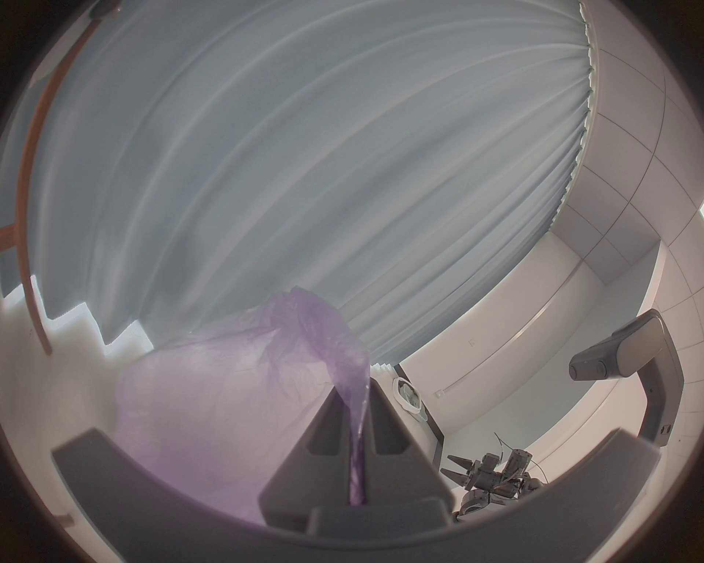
Q1. From the camera, how far is the surface at column 346, row 224? In centimetres, please. Tell me briefly.
A1. The surface at column 346, row 224 sits about 43.3 centimeters away.

Q2. what depth is the surface at column 438, row 225 at
In centimetres, please. Tell me briefly.
A2. It's about 58.9 centimeters away.

Q3. Which of the surface at column 201, row 189 and the surface at column 278, row 274 is at the greater distance from the camera? Tell me briefly.
A3. The surface at column 278, row 274 is further.

Q4. Is the surface at column 255, row 252 nearer to the camera than the surface at column 195, row 224, or the other way round? Use a full sentence.
A4. It looks like the surface at column 195, row 224 is nearer.

Q5. Tell me the distance from the camera to the surface at column 369, row 200. In centimetres, please. Tell me briefly.
A5. Estimated at 41.9 centimeters.

